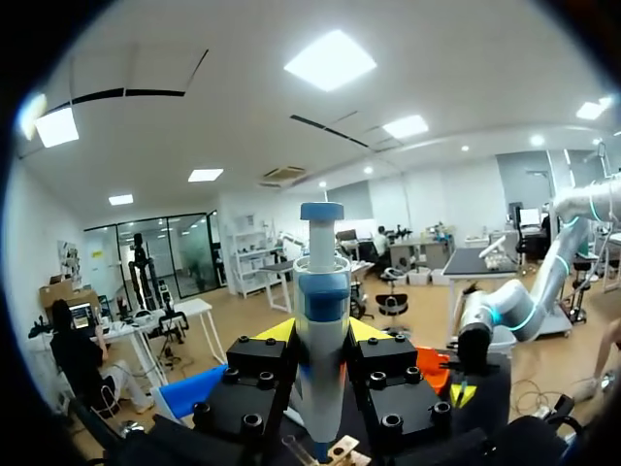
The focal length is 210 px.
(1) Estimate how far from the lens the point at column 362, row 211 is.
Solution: Approximately 5.93 m.
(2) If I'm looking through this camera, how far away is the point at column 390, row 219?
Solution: Roughly 5.38 m from the viewpoint.
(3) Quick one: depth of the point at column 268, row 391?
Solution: Close to 0.06 m.
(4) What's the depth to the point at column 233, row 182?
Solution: I'd estimate 4.05 m.
